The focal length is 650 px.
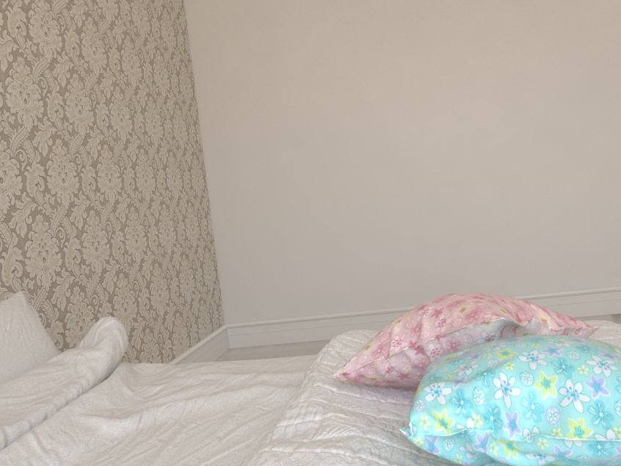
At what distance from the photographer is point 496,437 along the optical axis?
31.9 inches

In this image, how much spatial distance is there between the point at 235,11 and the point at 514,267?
232cm

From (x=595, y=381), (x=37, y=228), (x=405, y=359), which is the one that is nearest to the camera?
(x=595, y=381)

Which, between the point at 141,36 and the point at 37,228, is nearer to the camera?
the point at 37,228

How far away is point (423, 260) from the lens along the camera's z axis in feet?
12.8

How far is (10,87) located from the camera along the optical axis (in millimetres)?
2235

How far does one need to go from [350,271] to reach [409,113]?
103 cm

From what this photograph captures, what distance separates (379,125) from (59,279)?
2163mm

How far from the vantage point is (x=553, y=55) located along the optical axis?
3.69 m

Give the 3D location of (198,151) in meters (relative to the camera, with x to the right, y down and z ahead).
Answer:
(-0.70, -0.51, 4.03)

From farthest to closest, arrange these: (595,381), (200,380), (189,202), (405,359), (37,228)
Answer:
(189,202) → (37,228) → (200,380) → (405,359) → (595,381)

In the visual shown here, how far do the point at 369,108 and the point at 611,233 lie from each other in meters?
1.57

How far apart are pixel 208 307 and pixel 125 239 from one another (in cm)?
107

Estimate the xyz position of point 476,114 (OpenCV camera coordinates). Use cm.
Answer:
(98, -70, 379)

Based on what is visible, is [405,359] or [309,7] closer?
[405,359]

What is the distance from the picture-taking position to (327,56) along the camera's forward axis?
3.93m

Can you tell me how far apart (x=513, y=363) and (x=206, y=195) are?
339 cm

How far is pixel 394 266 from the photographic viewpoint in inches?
156

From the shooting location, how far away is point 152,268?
3215 millimetres

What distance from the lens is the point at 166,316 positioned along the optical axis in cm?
333

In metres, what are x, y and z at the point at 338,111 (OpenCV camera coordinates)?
(0.17, -0.75, 3.94)

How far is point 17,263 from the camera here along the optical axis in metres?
2.20

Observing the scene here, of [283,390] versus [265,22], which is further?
[265,22]
